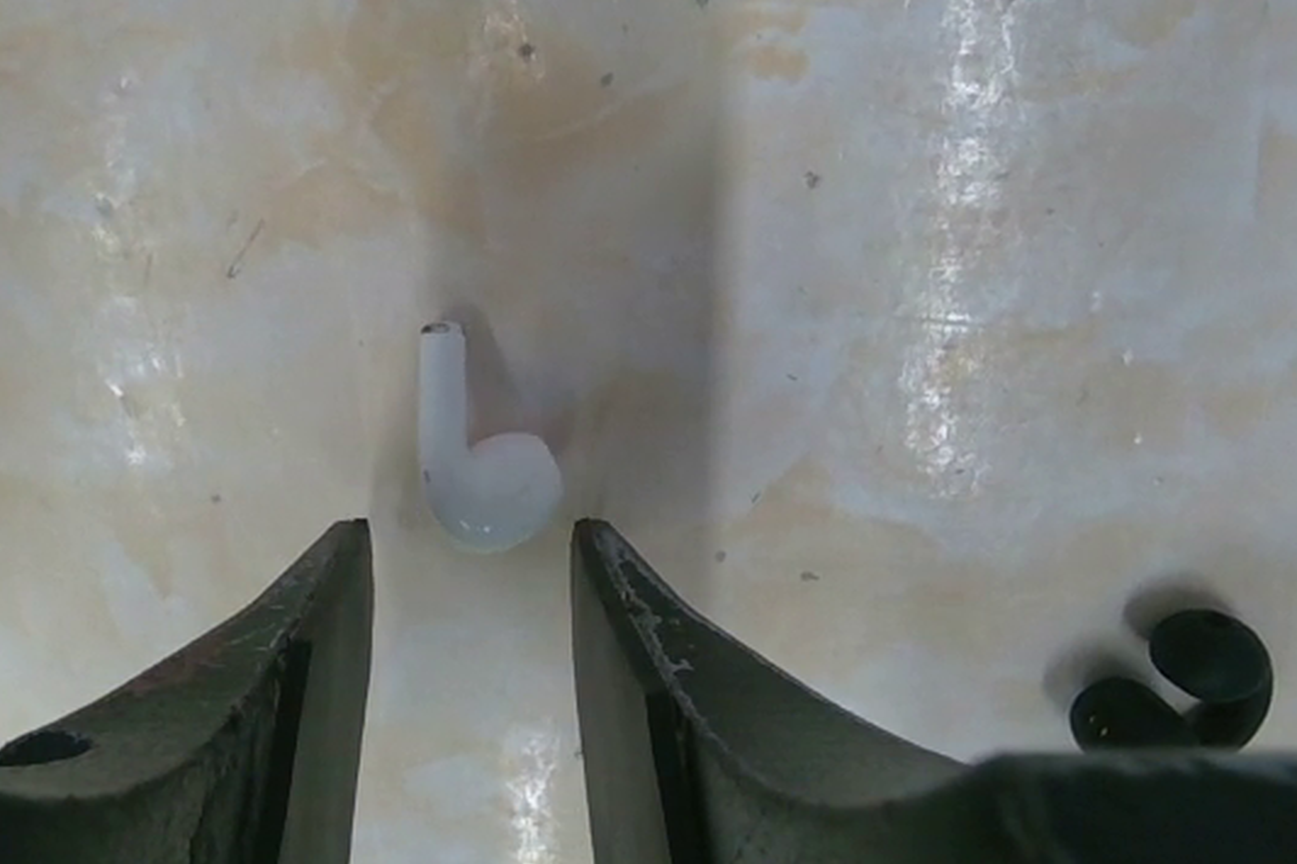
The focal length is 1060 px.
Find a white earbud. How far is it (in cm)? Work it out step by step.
Pixel: (495, 483)
Edges: (419, 382), (532, 537)
Size in the image = sqrt((532 - 419)^2 + (537 - 382)^2) = 192 px
Physical size: about 2.7 cm
Depth = focal length * physical size / size in the image = 1060 * 2.7 / 192 = 14.9 cm
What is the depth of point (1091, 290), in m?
0.13
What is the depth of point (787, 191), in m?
0.13
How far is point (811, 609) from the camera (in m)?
0.15
